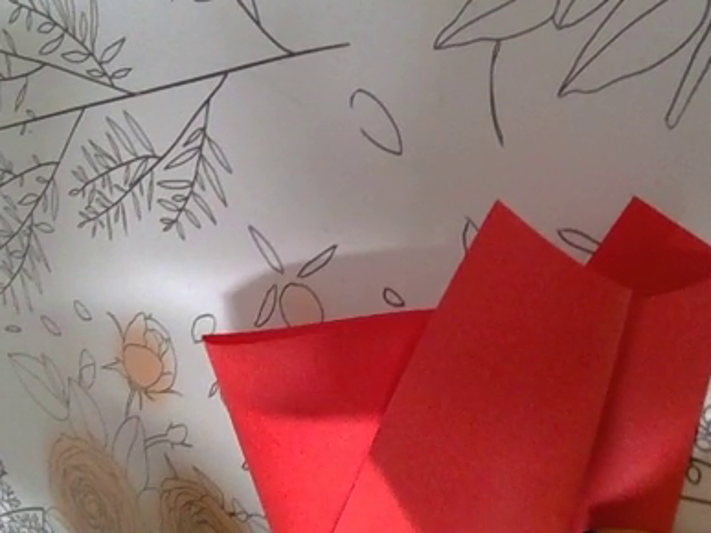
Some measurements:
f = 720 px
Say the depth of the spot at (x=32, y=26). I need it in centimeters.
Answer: 14.2 cm
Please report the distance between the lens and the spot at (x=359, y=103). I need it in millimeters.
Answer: 99 mm
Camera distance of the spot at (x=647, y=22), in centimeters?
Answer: 7.5 cm
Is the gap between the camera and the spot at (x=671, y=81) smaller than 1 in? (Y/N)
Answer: N
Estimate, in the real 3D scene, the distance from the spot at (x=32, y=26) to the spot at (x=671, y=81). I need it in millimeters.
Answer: 120 mm
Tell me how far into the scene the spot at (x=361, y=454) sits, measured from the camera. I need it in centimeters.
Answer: 11.0 cm
